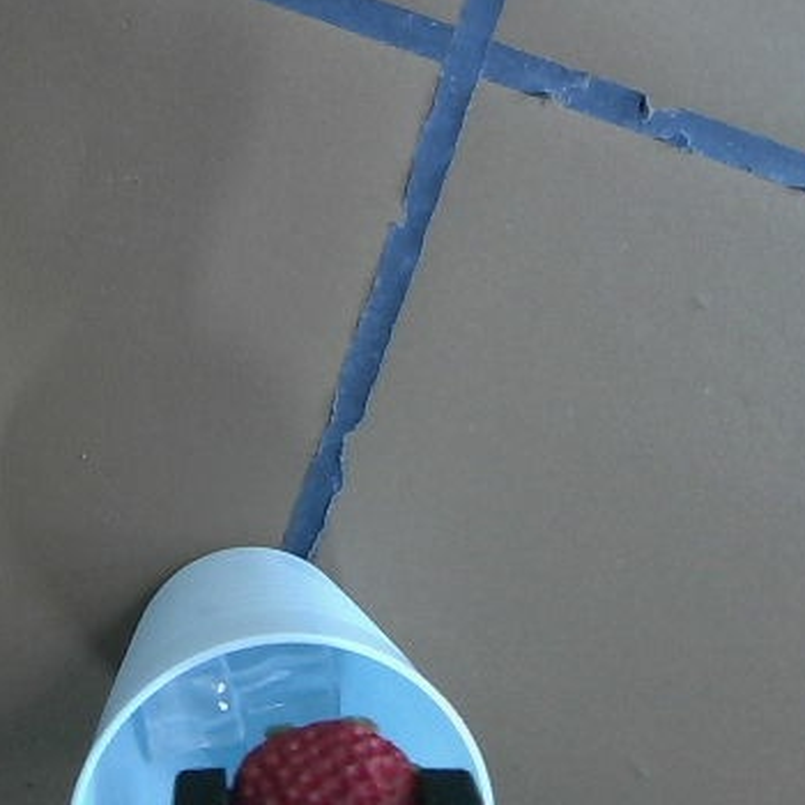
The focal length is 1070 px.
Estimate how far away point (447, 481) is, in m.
0.276
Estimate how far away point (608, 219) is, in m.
0.276
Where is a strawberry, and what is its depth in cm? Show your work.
Position in the image: (327, 760)
Edge pixels: (244, 761), (408, 761)
Size in pixels = 408 − 244 = 164 px
True size ≈ 2.5 cm
Depth = focal length × true size / size in pixels = 1070 × 2.5 / 164 = 16.3 cm
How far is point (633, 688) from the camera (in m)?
0.284
